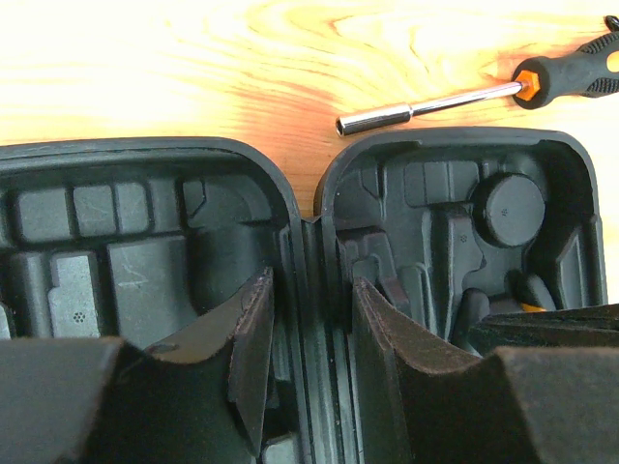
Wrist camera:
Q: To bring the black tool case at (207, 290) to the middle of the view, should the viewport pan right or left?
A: left
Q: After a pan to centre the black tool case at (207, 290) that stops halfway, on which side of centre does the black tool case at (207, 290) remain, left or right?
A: left
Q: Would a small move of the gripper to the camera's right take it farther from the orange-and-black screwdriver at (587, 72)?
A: no
